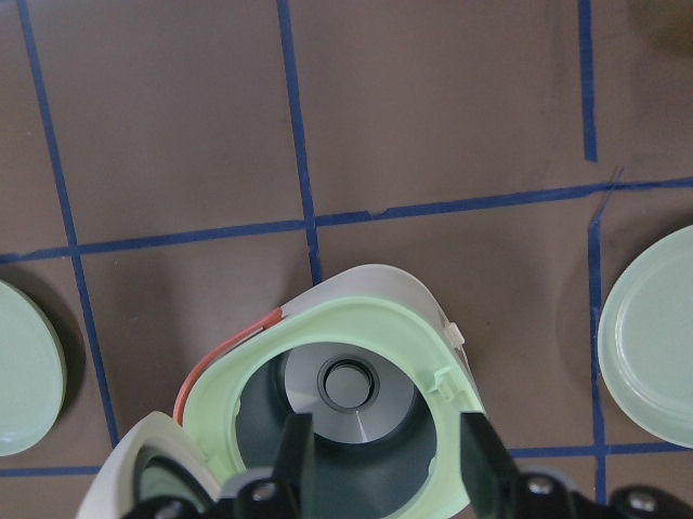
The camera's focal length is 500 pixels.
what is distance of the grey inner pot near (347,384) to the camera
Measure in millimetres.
423
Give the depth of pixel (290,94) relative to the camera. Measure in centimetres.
44
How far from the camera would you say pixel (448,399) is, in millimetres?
287
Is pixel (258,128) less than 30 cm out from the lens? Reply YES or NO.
NO.
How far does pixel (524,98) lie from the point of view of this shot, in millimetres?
416
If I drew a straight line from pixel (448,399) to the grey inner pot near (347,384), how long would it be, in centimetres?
15
